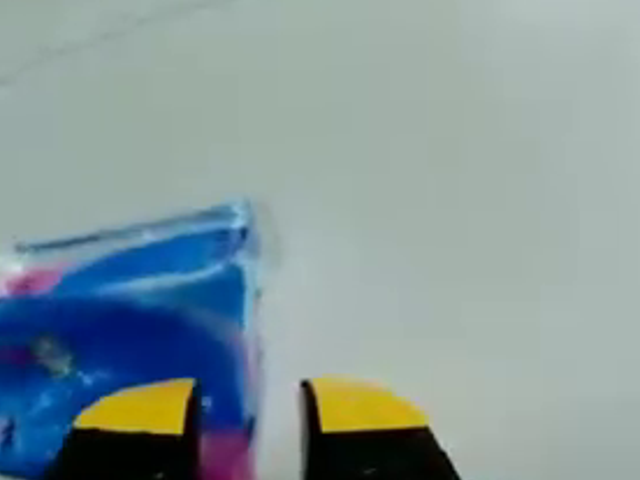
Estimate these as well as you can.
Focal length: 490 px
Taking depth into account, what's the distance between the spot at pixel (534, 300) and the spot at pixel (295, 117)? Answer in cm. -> They're about 13.6 centimeters apart.
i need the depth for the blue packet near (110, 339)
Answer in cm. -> Somewhere near 15.2 centimeters.
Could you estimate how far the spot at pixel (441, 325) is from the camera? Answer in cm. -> It's 15.6 centimeters away.
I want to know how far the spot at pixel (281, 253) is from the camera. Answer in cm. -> Somewhere near 18.4 centimeters.
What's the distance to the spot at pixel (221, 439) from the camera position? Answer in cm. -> Looks like 13.3 centimeters.
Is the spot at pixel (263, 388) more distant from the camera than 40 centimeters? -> no
